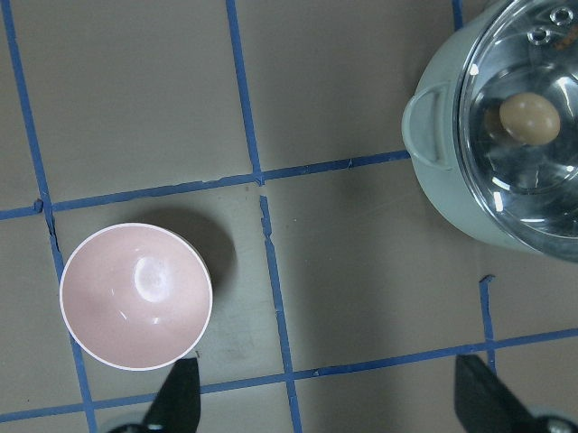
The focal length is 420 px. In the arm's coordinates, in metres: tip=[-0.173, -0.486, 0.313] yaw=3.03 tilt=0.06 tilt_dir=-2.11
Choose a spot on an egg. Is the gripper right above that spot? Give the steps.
Egg: at (528, 116)
Going straight down, the gripper lands at: (297, 252)
Offset right in the image ≈ 0.216 m
Offset up in the image ≈ 0.134 m
Image right, in the arm's axes = (cos(yaw), sin(yaw)) = (cos(3.03), sin(3.03)) = (-0.994, 0.111)
Image up, in the arm's axes = (-sin(yaw), cos(yaw)) = (-0.111, -0.994)
Move = offset right · image right + offset up · image up = 0.216 · (-0.994, 0.111) + 0.134 · (-0.111, -0.994) = (-0.230, -0.109) m
New position = tip + move = (-0.173, -0.486) + (-0.230, -0.109) = (-0.403, -0.595) m
Length of the move = √((-0.230)² + (-0.109)²) = 0.255 m
Lined up (within 0.02 m)? 0.255 ≥ 0.02, so no
